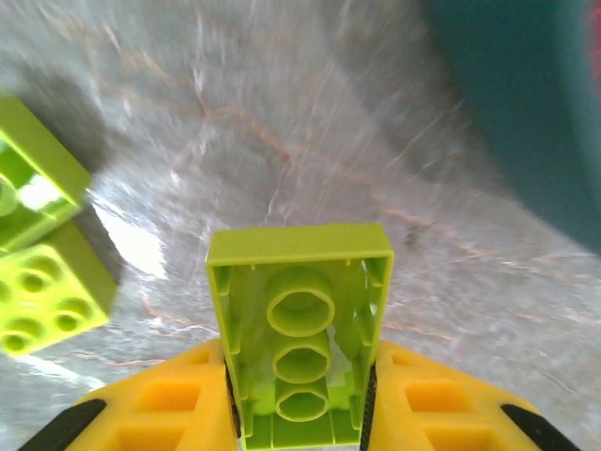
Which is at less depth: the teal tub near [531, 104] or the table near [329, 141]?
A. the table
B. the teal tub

B

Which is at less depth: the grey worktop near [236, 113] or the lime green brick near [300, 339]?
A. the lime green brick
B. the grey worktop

A

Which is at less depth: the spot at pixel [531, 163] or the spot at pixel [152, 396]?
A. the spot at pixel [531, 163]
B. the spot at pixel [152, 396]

B

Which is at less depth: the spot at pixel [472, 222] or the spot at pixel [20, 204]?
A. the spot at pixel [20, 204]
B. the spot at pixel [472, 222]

A

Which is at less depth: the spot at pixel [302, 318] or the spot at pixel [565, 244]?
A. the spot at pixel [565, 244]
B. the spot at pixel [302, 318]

B

